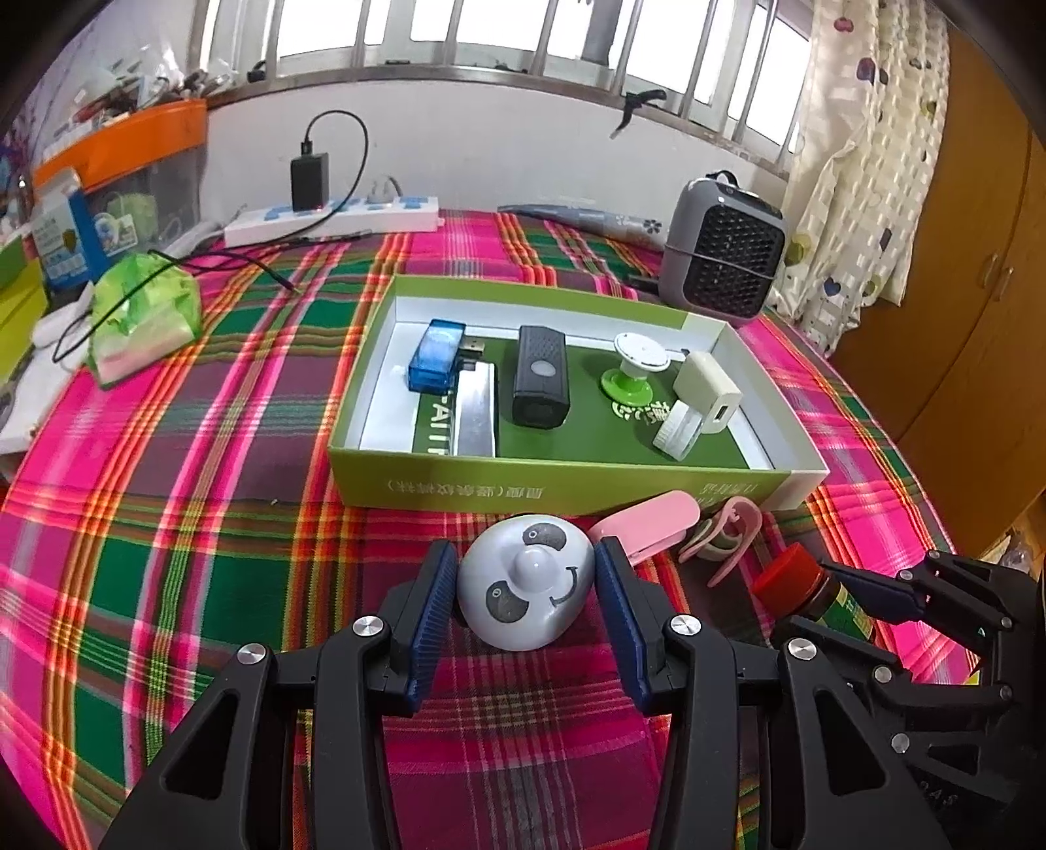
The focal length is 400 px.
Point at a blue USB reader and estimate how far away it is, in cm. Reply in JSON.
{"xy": [436, 355], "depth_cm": 20.6}
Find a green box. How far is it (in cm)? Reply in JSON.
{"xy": [561, 488], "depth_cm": 15.4}
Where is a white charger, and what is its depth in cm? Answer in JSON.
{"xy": [707, 393], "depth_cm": 21.2}
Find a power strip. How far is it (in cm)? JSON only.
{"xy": [333, 218], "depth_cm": 34.9}
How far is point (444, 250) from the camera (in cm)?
36.0
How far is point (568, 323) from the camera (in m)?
0.263
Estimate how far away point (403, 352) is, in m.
0.229
